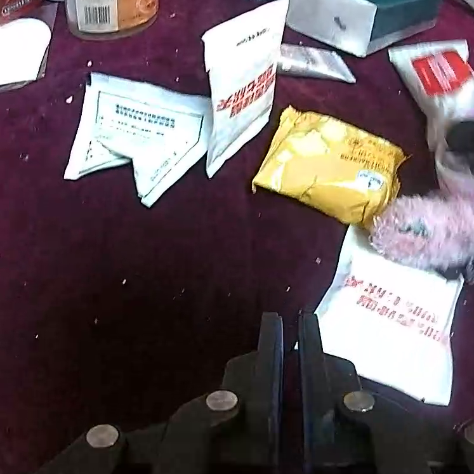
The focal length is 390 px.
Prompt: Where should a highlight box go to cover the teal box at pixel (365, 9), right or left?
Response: right

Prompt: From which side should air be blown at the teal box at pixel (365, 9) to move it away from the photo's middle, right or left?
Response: left

